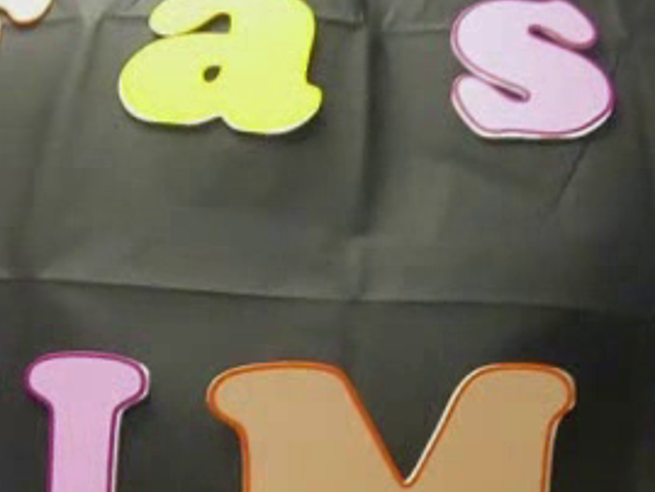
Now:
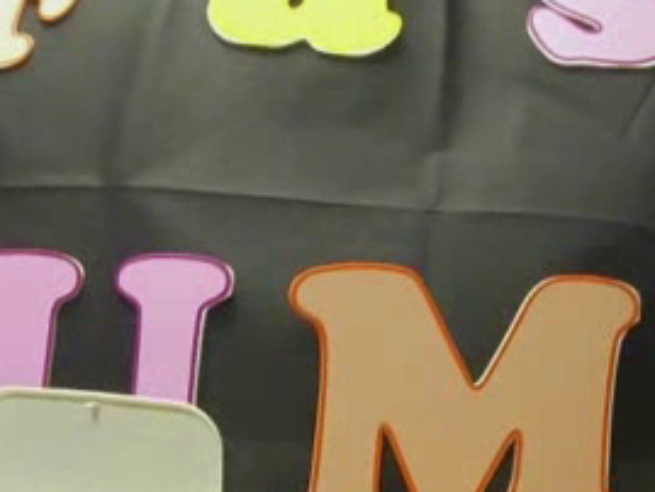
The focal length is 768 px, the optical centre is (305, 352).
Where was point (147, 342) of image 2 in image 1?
[61, 445]
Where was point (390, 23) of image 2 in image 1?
[310, 96]
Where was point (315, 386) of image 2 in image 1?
[238, 490]
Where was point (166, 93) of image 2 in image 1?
[77, 176]
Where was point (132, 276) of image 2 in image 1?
[44, 375]
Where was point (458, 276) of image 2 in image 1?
[384, 368]
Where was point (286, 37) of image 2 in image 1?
[201, 114]
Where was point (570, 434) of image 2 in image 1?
out of view
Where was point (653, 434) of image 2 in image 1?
out of view
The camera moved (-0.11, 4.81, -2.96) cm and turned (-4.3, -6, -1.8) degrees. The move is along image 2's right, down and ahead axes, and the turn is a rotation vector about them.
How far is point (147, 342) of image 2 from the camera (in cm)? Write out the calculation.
Same point in image 1: (61, 445)
Lens distortion: too large to triangulate
Depth by eye: about 73.7 cm
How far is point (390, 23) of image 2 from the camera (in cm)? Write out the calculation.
Same point in image 1: (310, 96)
Lens distortion: too large to triangulate
Depth by eye: about 76.6 cm
